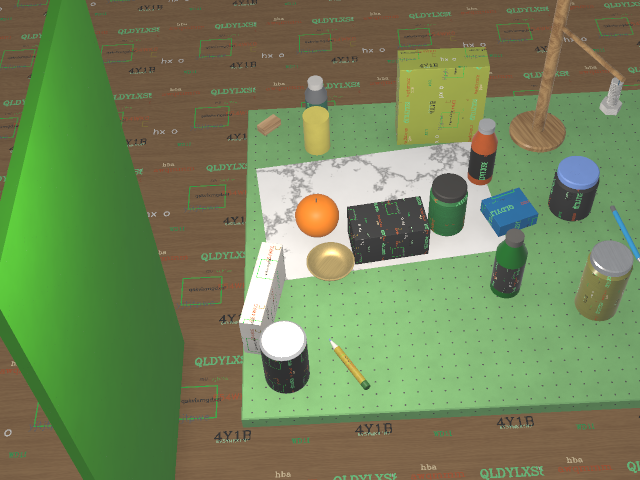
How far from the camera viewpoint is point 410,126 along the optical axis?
176.9 cm

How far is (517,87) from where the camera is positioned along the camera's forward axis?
3.212m

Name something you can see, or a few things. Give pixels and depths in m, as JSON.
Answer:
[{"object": "box", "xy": [388, 230], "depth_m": 1.581}]

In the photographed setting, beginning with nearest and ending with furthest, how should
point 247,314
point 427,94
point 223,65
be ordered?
point 247,314 < point 427,94 < point 223,65

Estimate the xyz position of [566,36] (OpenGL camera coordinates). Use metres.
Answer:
(0.920, 0.759, -3.377)

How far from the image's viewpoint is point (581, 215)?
1.651 m

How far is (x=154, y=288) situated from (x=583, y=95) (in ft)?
3.555

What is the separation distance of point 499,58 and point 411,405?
2148 millimetres

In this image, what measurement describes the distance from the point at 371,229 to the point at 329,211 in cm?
8.8

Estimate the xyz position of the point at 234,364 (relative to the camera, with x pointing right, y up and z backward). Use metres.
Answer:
(-0.240, -0.350, -2.543)

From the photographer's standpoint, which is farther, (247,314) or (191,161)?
(191,161)

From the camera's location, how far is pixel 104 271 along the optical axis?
1.715 m

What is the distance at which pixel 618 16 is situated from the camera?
3.438 meters

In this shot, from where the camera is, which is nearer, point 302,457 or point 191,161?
point 302,457

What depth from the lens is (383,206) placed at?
1.616 m

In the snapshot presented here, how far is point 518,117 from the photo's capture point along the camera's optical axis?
5.988ft

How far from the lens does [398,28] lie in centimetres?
344.4

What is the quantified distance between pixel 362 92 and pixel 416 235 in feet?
5.646
